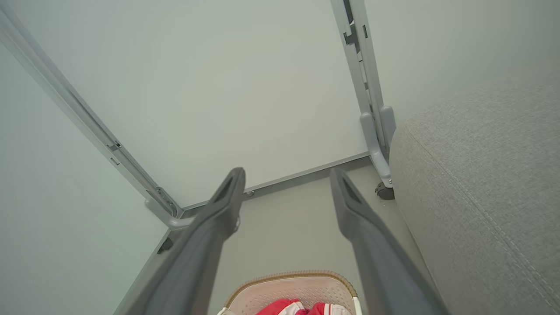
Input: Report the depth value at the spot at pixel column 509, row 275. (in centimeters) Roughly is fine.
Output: Around 19 centimeters.
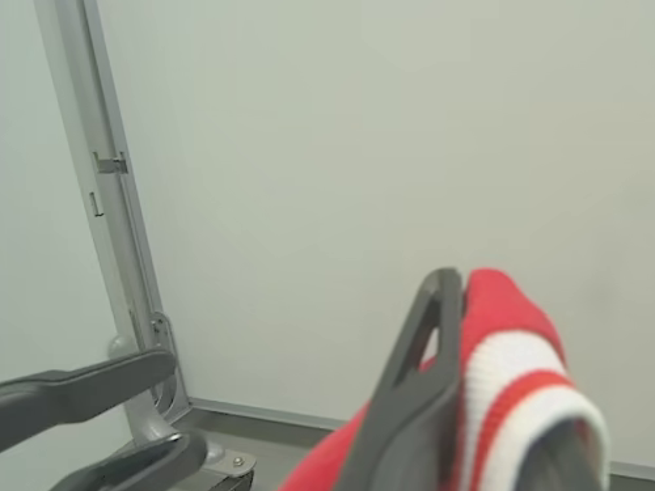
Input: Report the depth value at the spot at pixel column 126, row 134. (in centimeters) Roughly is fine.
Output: Around 103 centimeters.
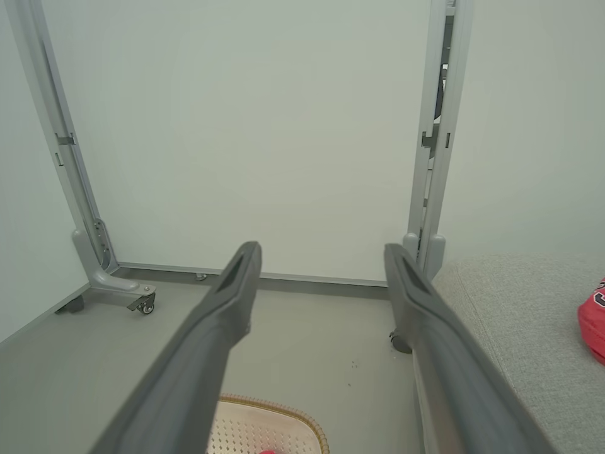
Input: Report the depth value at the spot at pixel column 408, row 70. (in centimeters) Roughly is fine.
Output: Around 67 centimeters.
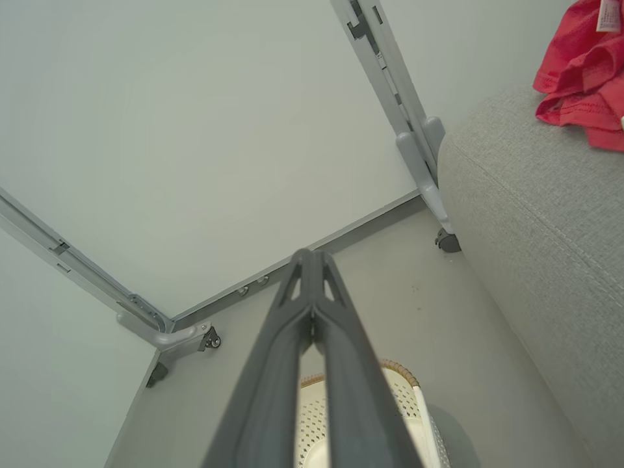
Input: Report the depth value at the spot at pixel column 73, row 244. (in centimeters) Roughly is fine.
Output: Around 91 centimeters.
